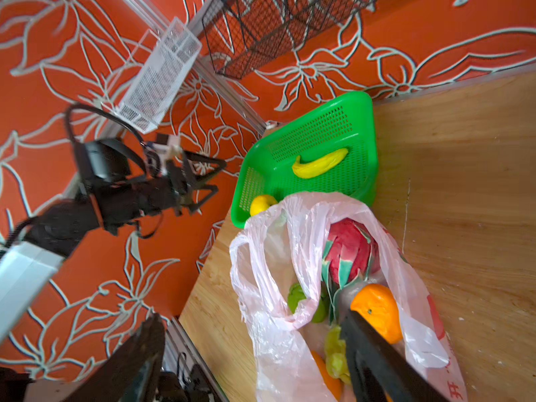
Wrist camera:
How much reach is still needed along the approach axis to get level with the pink dragon fruit at (351,250)?
A) 12 centimetres
B) 22 centimetres

B)

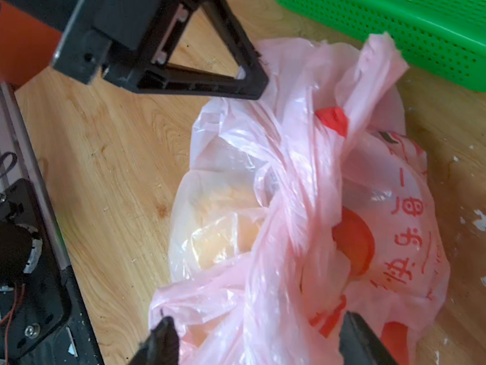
How much reach is still needed along the approach axis to get level with the knot?
A) 8 centimetres
B) 5 centimetres
C) 17 centimetres
D) 11 centimetres

A)

